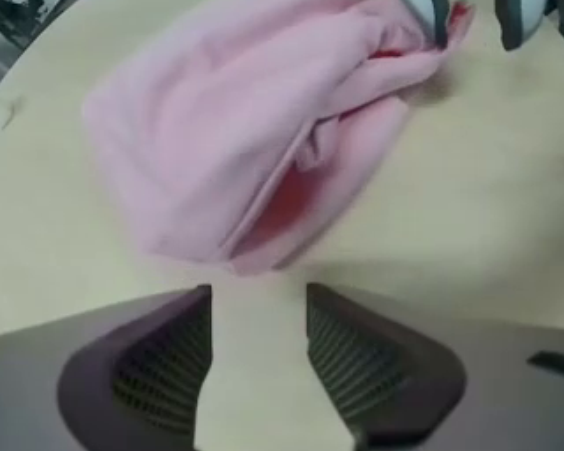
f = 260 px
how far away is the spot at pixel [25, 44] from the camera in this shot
1744 millimeters
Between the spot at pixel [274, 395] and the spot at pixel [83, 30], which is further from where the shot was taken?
The spot at pixel [83, 30]
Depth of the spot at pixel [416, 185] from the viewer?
166 millimeters
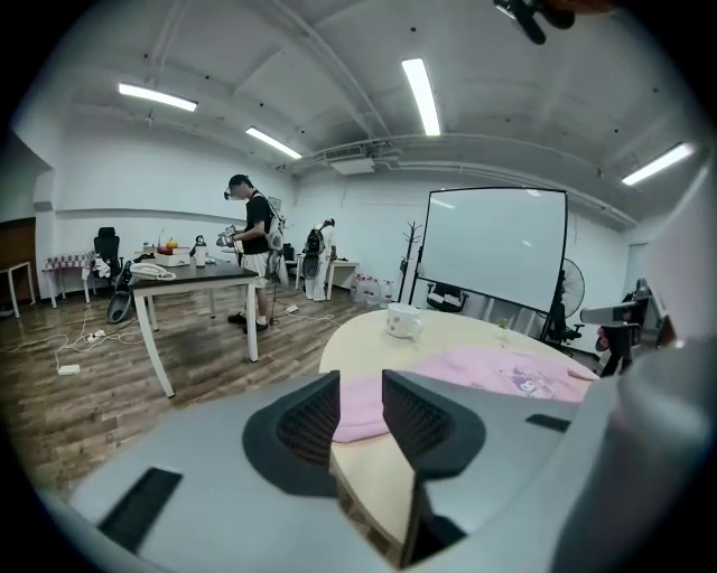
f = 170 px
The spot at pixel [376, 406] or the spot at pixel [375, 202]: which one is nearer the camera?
The spot at pixel [376, 406]
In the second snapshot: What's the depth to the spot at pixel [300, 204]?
4524 millimeters
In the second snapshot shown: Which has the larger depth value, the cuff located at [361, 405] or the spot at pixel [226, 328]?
The spot at pixel [226, 328]
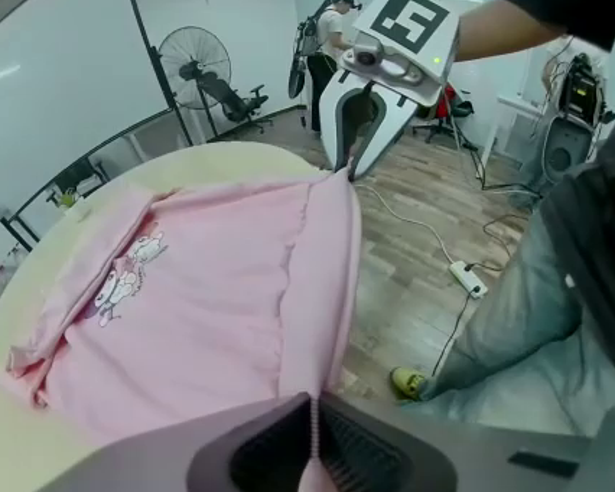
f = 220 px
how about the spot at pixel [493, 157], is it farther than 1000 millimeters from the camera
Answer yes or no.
Yes
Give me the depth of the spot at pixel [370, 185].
1749 millimeters
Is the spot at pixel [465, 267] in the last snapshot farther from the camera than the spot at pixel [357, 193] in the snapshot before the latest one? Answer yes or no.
No
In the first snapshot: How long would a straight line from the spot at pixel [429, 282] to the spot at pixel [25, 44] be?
3936 millimeters
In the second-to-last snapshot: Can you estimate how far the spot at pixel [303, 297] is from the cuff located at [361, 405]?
3074 millimeters
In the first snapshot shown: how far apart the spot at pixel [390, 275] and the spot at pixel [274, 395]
101 millimeters
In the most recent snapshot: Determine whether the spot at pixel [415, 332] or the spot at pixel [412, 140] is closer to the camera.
The spot at pixel [415, 332]
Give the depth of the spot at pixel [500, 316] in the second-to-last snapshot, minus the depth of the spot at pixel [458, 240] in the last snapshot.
1339 millimeters
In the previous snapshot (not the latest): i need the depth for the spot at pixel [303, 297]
3123 millimeters
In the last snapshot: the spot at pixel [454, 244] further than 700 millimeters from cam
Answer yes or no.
Yes
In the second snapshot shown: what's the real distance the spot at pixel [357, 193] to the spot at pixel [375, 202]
545 millimeters
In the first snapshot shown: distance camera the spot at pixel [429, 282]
156 millimeters
